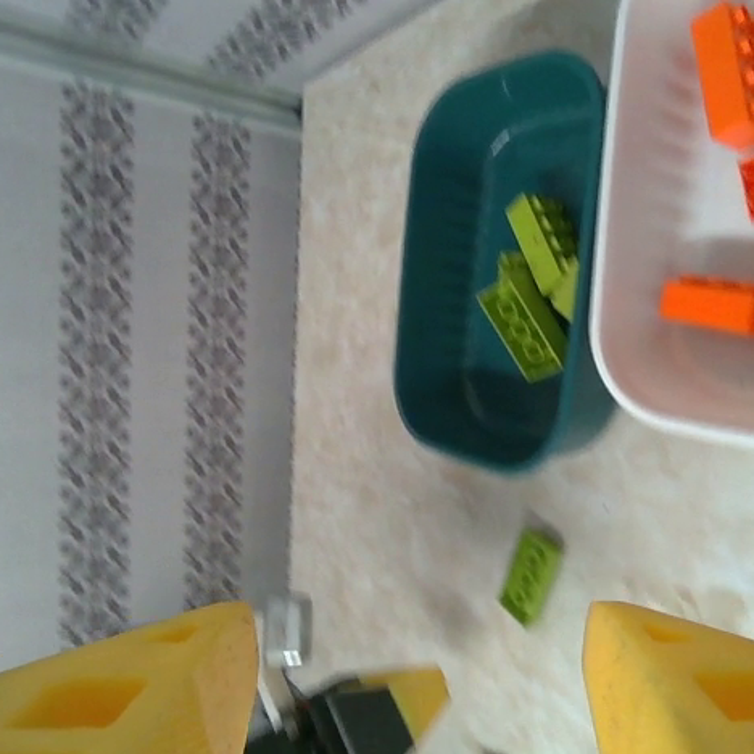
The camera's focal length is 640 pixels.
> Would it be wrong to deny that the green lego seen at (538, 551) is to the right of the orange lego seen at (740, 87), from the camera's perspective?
no
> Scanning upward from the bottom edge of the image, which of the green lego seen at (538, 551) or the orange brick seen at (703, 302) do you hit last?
the orange brick
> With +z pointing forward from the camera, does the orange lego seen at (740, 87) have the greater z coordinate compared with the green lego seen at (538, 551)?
no
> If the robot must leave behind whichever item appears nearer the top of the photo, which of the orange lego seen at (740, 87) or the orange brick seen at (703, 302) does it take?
the orange brick
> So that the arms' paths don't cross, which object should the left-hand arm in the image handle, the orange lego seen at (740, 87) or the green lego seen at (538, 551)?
the green lego
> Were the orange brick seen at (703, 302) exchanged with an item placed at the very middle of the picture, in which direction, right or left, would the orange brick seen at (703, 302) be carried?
left
